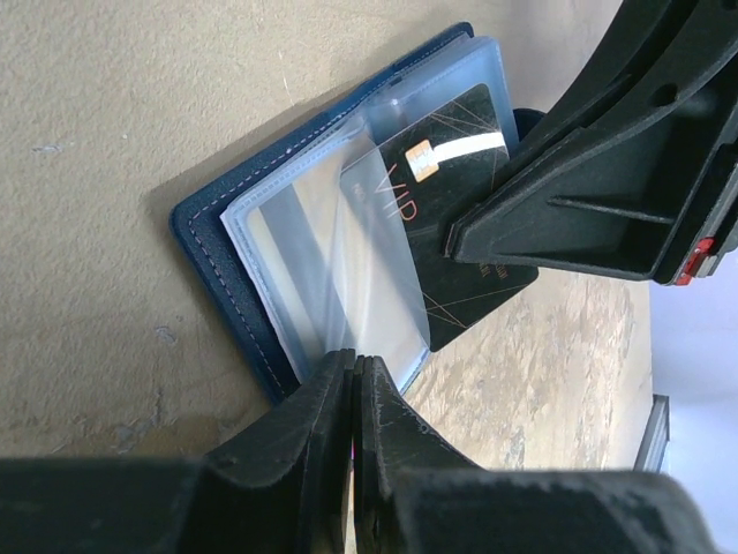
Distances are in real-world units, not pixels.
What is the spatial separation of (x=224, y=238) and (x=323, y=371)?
4.0 cm

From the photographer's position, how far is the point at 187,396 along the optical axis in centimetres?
12.3

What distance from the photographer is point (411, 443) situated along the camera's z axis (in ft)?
0.259

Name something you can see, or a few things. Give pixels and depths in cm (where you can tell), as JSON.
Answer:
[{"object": "dark card", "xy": [459, 150], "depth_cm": 16.5}, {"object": "navy card holder", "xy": [211, 248], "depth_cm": 11.8}, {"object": "clear sleeve", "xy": [368, 277]}]

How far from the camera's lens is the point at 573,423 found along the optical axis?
36.6 centimetres

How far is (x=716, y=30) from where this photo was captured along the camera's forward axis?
14.9 centimetres

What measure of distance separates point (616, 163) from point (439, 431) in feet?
0.423

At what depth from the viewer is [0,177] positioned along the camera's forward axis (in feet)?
0.298

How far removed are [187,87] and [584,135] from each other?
0.396 feet

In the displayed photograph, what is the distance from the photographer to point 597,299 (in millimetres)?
394

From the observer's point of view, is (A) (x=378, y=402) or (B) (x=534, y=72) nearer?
(A) (x=378, y=402)

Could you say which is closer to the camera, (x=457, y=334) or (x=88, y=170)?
(x=88, y=170)

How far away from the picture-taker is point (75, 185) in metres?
0.101

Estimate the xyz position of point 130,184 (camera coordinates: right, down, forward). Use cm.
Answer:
(-5.2, -2.0, 10.9)

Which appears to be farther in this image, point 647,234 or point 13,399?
point 647,234

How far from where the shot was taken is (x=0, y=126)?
90 mm

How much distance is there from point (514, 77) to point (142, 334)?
21.8cm

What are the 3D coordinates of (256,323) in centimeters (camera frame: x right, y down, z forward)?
(-2.9, 1.2, 13.0)
